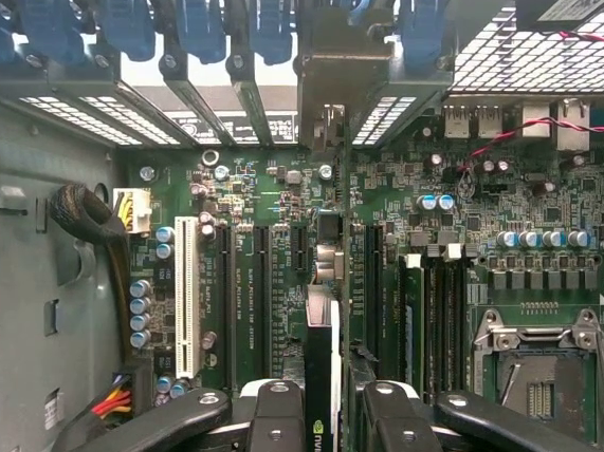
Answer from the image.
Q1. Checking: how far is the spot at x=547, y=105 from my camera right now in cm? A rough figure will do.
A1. Roughly 21cm.

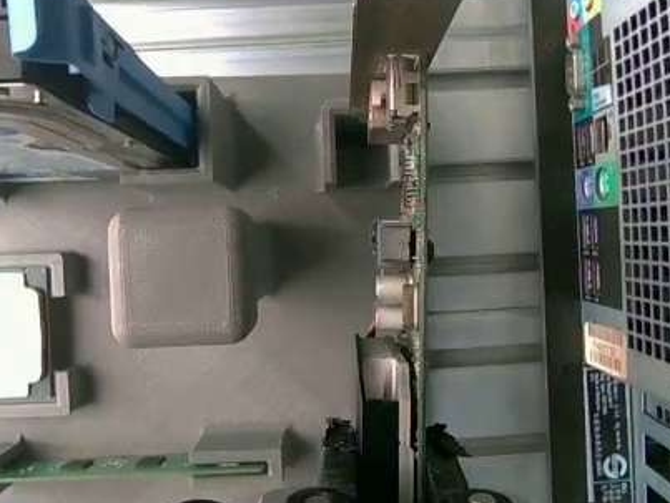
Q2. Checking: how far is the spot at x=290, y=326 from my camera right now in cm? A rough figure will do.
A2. Roughly 28cm.

